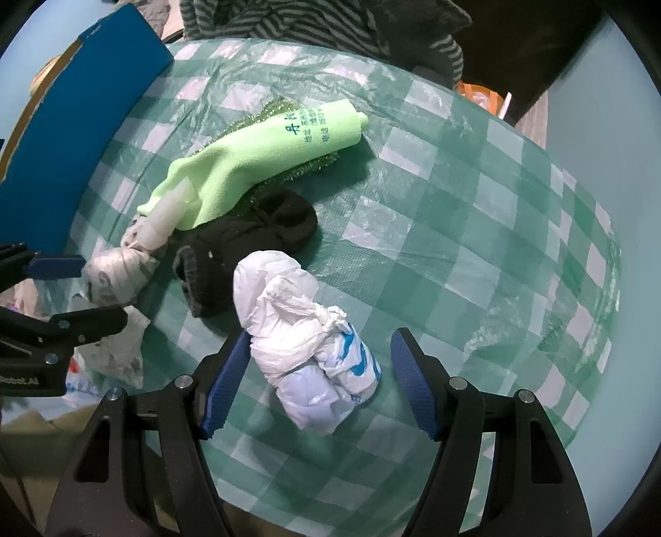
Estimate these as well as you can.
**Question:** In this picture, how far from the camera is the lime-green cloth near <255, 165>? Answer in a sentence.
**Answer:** The lime-green cloth near <255, 165> sits 0.120 m from the camera.

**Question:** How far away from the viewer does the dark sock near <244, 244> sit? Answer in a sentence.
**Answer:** Along the camera's viewing axis, the dark sock near <244, 244> is 0.119 m out.

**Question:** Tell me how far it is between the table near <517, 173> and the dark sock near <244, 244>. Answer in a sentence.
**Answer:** The distance from the table near <517, 173> to the dark sock near <244, 244> is 0.196 m.

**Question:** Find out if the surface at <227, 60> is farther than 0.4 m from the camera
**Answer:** no

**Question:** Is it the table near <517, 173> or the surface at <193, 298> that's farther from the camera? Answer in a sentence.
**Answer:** Of the table near <517, 173> and the surface at <193, 298>, the one with the larger depth is the table near <517, 173>.

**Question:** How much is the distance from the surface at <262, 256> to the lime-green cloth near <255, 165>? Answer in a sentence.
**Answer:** Taking depth into account, the surface at <262, 256> and the lime-green cloth near <255, 165> are 0.051 m apart.

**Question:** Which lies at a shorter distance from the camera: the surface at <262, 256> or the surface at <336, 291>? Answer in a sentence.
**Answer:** Between the surface at <262, 256> and the surface at <336, 291>, the one that comes first in depth is the surface at <262, 256>.

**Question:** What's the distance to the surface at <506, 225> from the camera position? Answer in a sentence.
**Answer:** In camera coordinates, the surface at <506, 225> has a depth of 0.138 m.

